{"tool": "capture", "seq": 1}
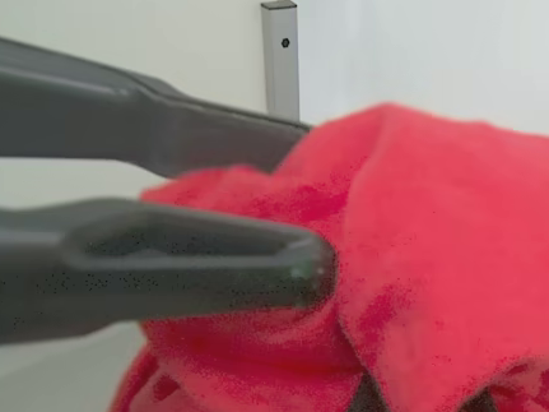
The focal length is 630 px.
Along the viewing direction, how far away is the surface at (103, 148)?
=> 11.8 centimeters
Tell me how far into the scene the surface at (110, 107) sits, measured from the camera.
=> 11.4 centimeters
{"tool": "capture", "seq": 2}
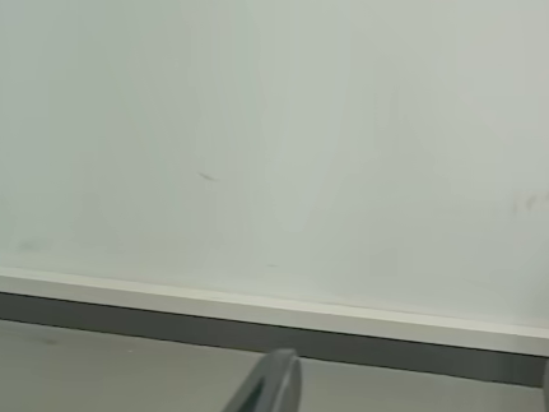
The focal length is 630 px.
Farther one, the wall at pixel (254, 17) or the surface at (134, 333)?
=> the surface at (134, 333)
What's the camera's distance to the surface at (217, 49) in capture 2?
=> 55.2 centimeters
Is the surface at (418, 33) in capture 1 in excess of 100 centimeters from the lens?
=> no
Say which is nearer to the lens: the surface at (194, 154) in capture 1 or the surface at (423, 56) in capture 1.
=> the surface at (194, 154) in capture 1
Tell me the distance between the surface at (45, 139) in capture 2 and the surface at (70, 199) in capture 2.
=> 6.0 centimeters
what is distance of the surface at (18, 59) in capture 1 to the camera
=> 11.1 centimeters
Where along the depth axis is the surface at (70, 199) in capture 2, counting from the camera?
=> 67.2 centimeters
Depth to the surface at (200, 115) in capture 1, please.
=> 11.9 centimeters
